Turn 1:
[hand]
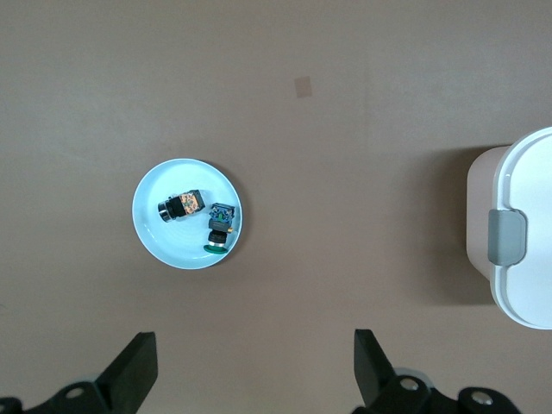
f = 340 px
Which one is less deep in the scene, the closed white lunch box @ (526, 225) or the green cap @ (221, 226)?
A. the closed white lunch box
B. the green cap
A

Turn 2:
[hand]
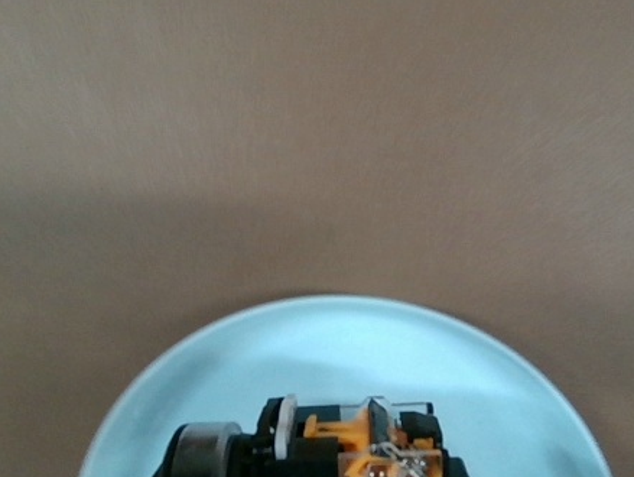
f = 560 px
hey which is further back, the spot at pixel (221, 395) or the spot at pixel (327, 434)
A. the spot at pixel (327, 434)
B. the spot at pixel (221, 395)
B

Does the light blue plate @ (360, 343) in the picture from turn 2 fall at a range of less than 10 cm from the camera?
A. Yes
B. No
B

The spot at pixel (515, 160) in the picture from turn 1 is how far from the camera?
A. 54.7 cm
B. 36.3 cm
B

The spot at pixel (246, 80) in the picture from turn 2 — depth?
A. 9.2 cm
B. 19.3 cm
B

